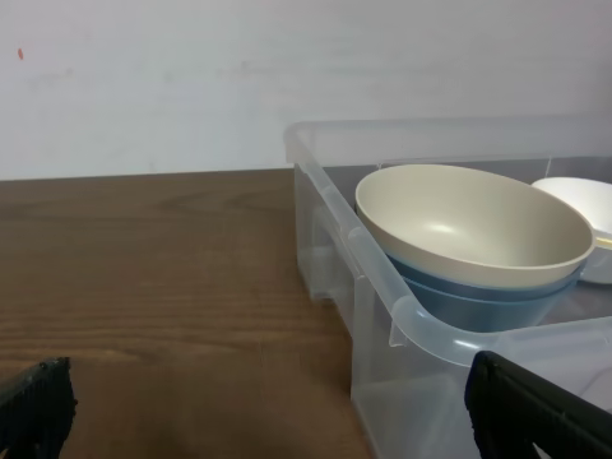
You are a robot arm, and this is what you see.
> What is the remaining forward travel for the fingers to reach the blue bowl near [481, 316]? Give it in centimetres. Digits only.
14.5
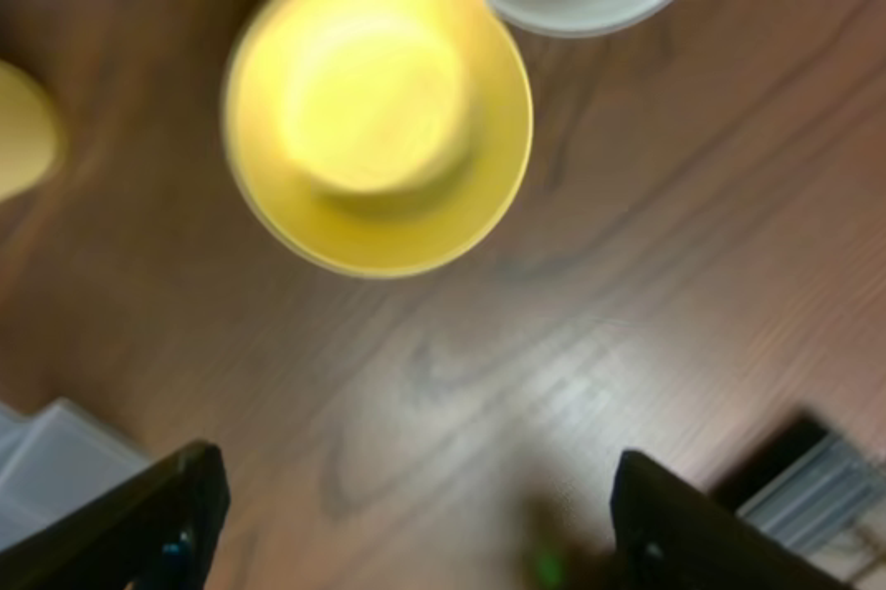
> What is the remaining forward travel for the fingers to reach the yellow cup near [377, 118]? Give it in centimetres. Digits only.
18.8
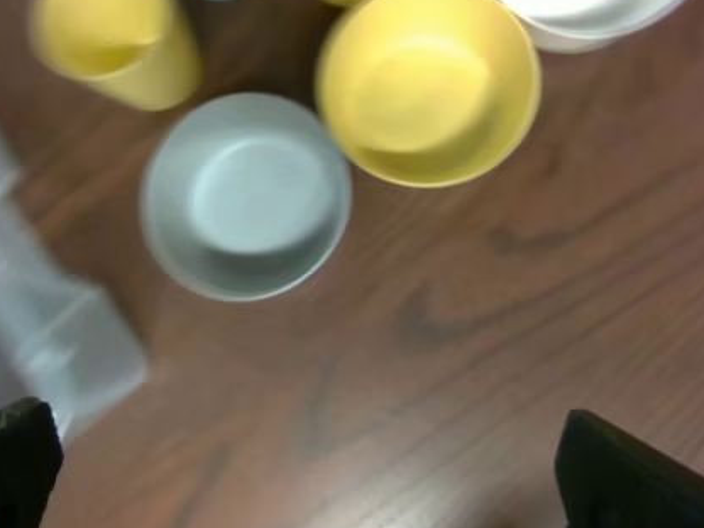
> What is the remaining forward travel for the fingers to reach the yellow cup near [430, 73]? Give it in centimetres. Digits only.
29.2
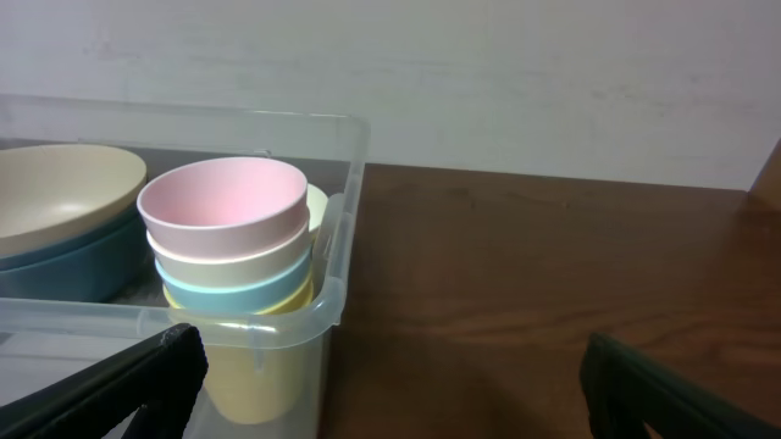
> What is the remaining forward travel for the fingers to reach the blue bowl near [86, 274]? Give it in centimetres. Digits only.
17.3
